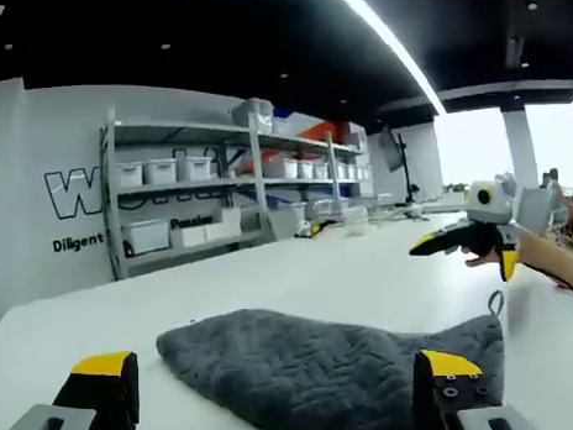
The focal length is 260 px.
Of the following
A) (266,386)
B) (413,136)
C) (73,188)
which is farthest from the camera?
(413,136)

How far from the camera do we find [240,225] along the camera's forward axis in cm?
298.7

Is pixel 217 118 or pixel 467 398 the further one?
pixel 217 118

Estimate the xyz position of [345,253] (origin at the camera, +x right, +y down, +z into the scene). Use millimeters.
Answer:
(190, 123, 826)

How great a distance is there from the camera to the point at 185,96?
2.910m

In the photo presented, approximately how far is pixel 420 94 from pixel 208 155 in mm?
4338

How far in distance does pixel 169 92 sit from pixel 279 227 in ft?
7.031

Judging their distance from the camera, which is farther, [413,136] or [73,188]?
[413,136]

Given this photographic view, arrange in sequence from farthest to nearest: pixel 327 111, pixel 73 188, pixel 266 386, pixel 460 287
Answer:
pixel 327 111, pixel 73 188, pixel 460 287, pixel 266 386

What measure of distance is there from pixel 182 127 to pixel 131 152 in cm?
65.7

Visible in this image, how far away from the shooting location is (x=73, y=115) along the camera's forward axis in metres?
1.854

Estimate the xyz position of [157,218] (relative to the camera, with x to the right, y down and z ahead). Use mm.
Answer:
(-1350, 10, 2516)

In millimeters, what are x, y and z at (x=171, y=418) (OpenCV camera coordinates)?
(-103, 180, 165)

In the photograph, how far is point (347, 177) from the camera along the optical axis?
4.426 meters

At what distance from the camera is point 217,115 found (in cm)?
324.4

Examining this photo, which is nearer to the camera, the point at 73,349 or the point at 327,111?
the point at 73,349

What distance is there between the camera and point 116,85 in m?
2.231

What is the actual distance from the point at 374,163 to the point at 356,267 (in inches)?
233.44

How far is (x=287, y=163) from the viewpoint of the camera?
3.222 m

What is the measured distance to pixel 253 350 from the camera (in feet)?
0.781

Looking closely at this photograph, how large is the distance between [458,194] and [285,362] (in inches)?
148.08

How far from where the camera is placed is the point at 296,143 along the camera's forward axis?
3.649m

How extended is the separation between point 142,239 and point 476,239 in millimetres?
2294
